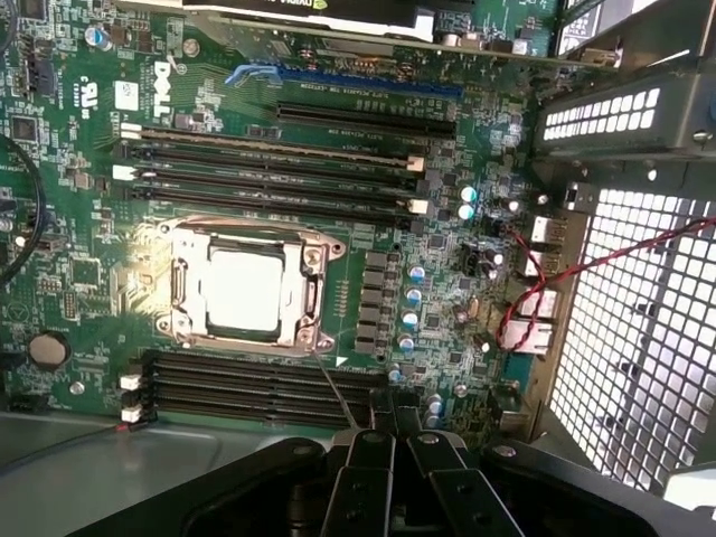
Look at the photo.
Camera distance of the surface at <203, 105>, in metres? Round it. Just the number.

0.23

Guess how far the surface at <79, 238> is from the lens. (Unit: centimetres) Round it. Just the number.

24

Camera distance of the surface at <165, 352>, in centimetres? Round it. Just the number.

26

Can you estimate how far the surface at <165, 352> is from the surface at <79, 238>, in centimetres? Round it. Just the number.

8

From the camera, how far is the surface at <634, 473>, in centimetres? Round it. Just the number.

16

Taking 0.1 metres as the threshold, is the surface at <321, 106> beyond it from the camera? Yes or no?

Yes

